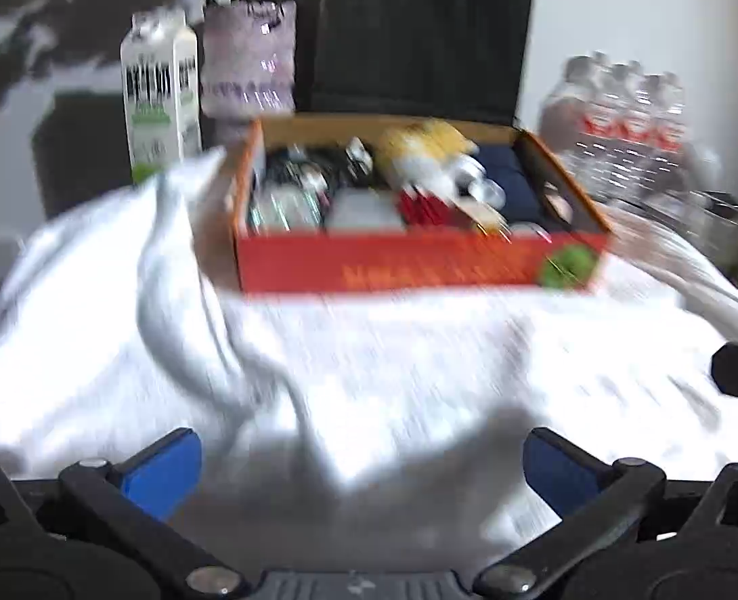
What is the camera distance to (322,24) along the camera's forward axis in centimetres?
50.9

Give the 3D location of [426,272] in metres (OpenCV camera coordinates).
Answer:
(0.046, -0.022, 0.403)

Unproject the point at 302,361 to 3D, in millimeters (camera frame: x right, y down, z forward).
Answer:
(-47, 43, 350)

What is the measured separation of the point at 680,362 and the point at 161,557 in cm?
41.5

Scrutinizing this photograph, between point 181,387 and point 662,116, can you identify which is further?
point 662,116

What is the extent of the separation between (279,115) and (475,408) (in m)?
0.382

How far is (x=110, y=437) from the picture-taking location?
26.8 centimetres

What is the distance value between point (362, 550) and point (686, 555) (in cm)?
19.7

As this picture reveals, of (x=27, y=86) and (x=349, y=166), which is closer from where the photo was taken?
(x=349, y=166)

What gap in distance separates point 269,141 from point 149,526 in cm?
51.5

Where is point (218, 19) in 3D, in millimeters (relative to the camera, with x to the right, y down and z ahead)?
(-170, -320, 494)

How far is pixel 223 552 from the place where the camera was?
0.217 meters

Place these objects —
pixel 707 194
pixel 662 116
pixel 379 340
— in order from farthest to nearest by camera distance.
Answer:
pixel 707 194 → pixel 662 116 → pixel 379 340

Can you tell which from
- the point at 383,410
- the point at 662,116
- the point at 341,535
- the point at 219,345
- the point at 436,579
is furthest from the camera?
the point at 662,116

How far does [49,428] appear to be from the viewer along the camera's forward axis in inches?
10.47

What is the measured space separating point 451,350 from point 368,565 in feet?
0.620

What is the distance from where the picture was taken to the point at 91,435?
10.58 inches

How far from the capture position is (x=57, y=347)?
0.311 m

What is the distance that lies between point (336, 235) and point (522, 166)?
29.8 cm

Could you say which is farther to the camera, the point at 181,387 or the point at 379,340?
the point at 379,340

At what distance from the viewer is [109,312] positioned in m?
0.355

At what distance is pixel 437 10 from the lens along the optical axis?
50.5cm

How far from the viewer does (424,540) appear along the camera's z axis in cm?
23.3
